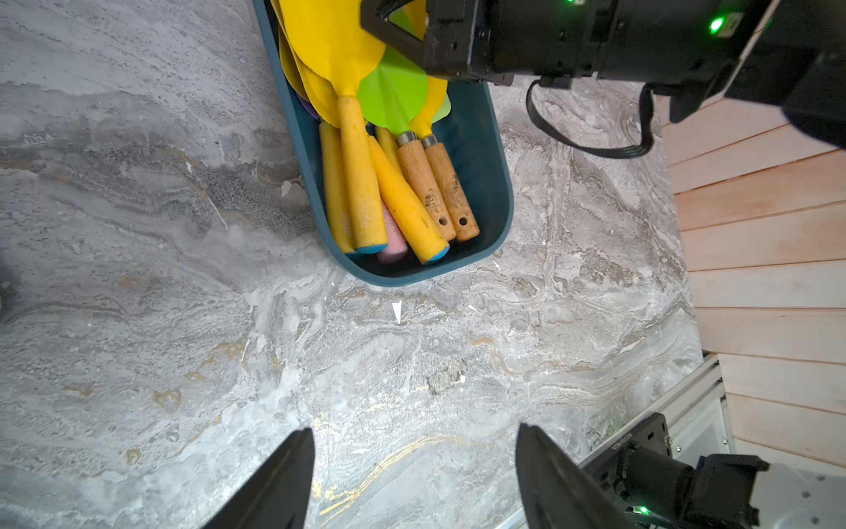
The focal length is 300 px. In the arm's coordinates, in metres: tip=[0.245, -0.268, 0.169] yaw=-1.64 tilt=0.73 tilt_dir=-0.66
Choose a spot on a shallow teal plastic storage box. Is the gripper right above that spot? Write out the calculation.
Shallow teal plastic storage box: at (480, 160)
Spot straight below the gripper: (326, 362)
Gap right in the picture ≈ 0.112 m
Gap up in the picture ≈ 0.156 m
Picture right, in the arm's axes = (cos(yaw), sin(yaw)) = (cos(-1.64), sin(-1.64)) = (-0.069, -0.998)
Picture up, in the arm's axes = (-sin(yaw), cos(yaw)) = (0.998, -0.069)
Move = gap right · picture right + gap up · picture up = 0.112 · (-0.069, -0.998) + 0.156 · (0.998, -0.069) = (0.148, -0.123) m
New position = tip + move = (0.245, -0.268) + (0.148, -0.123) = (0.393, -0.391) m
Distance to move = √(0.148² + (-0.123)²) = 0.192 m
Lined up (within 0.02 m)? 0.192 ≥ 0.02, so no
